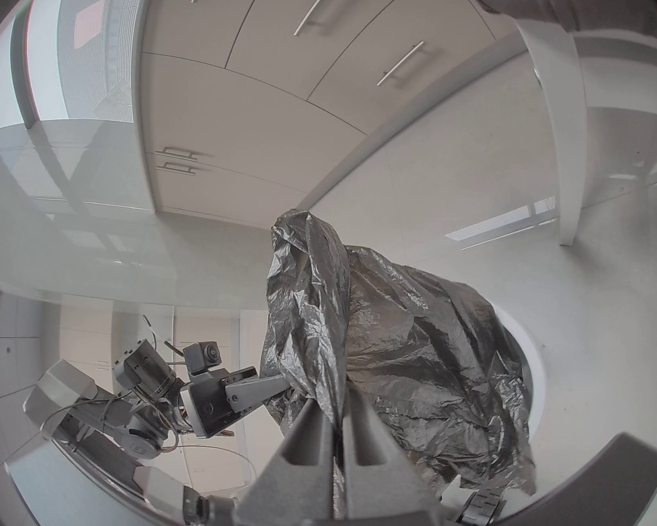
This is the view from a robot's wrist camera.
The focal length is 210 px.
What's the camera-distance offset of the spot at (228,332) beyond the spot at (212,288), in inches?
49.8 inches
From the spot at (446,196), how far is the spot at (233,225), in inches?
40.1 inches
How far is the spot at (288,116) from me, looking through this camera, in inches?
20.3 inches
how far is the spot at (175,382) from the spot at (329,174) in real life
Answer in inches.
33.9 inches
Please tell me whether the spot at (233,225) or the spot at (329,174) is farther from the camera.
The spot at (233,225)
